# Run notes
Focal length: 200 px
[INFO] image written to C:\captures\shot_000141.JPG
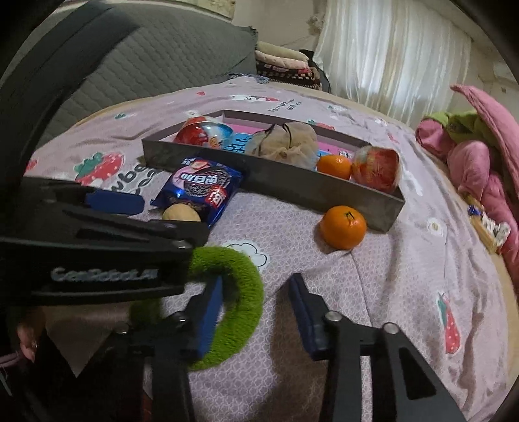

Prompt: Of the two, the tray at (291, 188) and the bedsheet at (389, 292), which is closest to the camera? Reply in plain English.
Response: The bedsheet, it seems.

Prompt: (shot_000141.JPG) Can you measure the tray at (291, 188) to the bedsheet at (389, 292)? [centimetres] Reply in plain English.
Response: Best guess: 12.2 centimeters.

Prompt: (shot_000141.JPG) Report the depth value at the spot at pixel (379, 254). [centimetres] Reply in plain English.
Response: The depth is 14.8 centimeters.

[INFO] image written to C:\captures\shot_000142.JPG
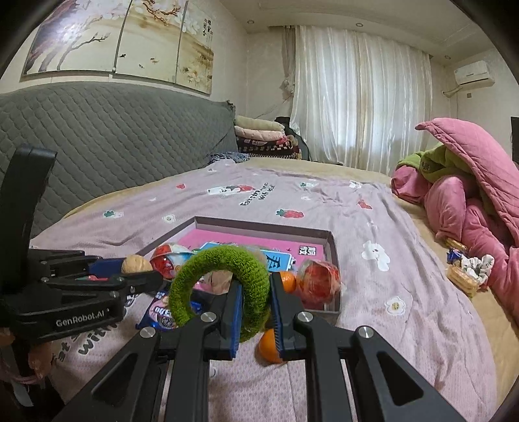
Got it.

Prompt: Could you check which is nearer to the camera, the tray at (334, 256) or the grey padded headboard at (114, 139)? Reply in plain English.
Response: The tray is the nearer one.

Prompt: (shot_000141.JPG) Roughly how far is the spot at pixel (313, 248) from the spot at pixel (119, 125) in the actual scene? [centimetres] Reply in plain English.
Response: Looks like 48.2 centimeters.

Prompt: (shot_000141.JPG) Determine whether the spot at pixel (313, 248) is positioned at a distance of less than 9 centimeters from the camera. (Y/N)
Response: N

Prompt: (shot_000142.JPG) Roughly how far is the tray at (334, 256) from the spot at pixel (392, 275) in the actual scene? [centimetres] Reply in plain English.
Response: Close to 12.0 centimeters.

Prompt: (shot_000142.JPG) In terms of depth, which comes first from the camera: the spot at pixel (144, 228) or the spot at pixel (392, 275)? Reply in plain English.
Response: That would be the spot at pixel (392, 275).

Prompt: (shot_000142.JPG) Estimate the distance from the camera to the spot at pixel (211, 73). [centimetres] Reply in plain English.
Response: It's 157.7 centimeters away.

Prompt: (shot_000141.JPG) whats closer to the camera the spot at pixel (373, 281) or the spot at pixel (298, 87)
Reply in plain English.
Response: The spot at pixel (373, 281) is closest.

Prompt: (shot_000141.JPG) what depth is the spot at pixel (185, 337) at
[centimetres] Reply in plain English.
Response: 6.4 centimeters, roughly.

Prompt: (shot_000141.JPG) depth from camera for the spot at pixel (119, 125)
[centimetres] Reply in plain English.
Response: Estimated at 33.8 centimeters.

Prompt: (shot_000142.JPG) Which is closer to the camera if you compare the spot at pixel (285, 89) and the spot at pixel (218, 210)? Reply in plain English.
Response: The spot at pixel (218, 210) sits closer.

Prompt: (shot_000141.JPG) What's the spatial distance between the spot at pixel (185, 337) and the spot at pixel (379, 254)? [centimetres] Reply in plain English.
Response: The distance is about 15.8 centimeters.

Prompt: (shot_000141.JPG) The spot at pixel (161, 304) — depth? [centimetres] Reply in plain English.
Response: Depth: 10.2 centimeters.

